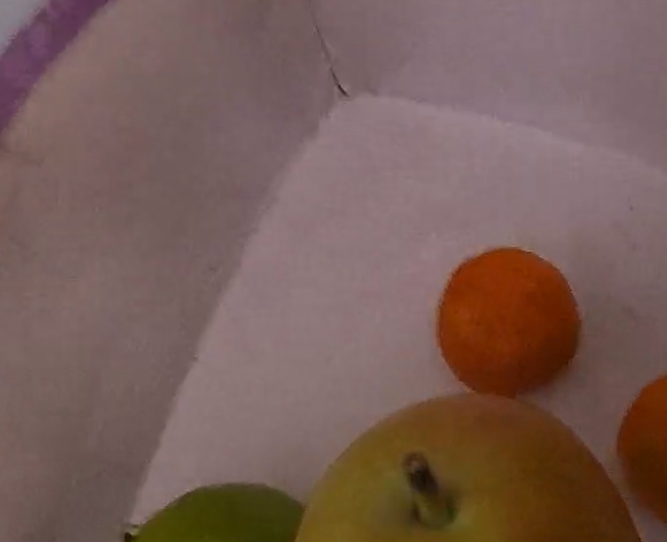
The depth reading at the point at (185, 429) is 19.1 cm.
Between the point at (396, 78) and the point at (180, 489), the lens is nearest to the point at (180, 489).
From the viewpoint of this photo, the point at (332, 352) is 18.7 cm away.
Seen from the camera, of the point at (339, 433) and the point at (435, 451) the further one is the point at (339, 433).
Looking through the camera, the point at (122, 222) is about 16.3 cm away.
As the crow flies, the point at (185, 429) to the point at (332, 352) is 5.6 cm.
